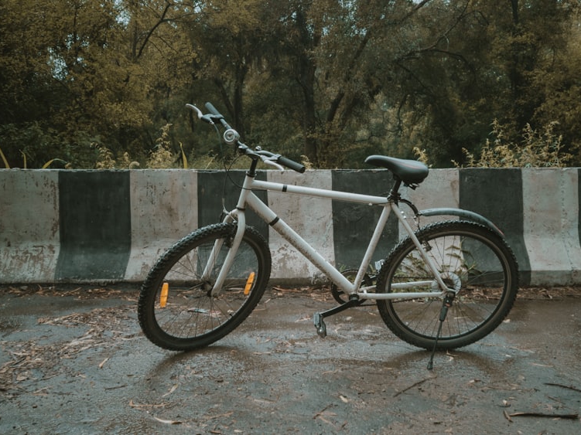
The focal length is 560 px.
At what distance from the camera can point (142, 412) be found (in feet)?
8.75

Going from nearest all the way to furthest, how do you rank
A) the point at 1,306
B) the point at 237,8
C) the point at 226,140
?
the point at 226,140 < the point at 1,306 < the point at 237,8

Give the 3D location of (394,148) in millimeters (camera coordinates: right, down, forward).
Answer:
(7528, -4960, 39794)

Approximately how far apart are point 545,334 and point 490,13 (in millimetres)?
28711

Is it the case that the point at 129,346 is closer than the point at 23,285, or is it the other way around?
the point at 129,346

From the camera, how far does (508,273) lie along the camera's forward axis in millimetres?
3633

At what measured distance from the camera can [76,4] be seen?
2419 centimetres

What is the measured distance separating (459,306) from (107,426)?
2323 millimetres

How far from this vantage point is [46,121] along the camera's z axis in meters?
21.4

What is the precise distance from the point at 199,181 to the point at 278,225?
177cm

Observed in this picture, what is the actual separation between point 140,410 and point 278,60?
30.2 m

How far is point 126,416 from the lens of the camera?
2634 mm

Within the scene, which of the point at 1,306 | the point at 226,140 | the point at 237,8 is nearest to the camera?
the point at 226,140

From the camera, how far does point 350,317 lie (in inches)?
163

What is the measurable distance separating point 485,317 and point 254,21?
28.1 meters

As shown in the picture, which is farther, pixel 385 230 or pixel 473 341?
pixel 385 230

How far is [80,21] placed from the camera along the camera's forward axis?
2436 cm

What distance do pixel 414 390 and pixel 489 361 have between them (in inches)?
26.7

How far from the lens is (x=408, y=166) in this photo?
3.47 m

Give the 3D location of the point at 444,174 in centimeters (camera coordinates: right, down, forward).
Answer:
(143, -40, 511)

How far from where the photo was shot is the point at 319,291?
4884mm

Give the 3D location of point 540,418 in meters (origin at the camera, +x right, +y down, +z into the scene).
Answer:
(1.16, 0.93, 2.51)

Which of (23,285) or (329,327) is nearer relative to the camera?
(329,327)
